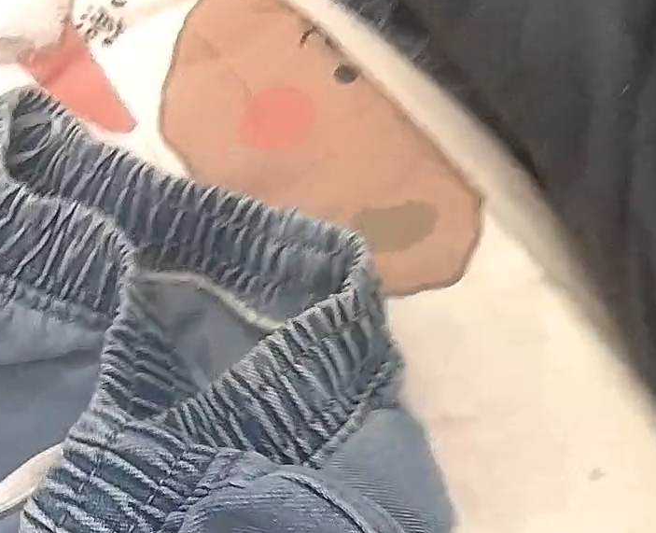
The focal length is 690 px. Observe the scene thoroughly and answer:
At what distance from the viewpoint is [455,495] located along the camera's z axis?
0.812 feet

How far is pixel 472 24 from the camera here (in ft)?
0.888

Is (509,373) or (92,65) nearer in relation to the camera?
(509,373)

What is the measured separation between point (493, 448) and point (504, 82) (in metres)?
0.144

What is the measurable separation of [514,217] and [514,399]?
7.4 centimetres

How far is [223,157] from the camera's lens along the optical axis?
0.299m

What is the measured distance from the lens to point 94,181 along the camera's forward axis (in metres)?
0.250

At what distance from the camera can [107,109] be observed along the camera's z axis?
12.34 inches

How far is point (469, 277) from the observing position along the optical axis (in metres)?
0.270

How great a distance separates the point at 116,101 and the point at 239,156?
7.1 centimetres

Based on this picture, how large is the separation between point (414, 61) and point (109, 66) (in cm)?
14.1

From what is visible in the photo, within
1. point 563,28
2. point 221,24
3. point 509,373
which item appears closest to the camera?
point 563,28

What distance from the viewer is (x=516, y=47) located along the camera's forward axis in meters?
0.249

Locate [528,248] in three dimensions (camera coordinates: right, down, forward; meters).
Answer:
(0.079, -0.009, 0.273)

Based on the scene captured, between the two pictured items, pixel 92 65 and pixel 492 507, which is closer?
pixel 492 507

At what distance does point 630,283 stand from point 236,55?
0.643 ft

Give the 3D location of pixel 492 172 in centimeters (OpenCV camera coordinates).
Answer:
(6.7, -4.0, 28.5)

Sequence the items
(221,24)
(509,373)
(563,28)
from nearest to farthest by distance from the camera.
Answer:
(563,28), (509,373), (221,24)

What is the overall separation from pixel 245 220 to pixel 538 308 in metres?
0.116

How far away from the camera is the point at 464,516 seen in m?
0.245

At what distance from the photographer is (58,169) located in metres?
0.248

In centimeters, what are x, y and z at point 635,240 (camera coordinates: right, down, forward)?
(9.8, -1.1, 21.2)
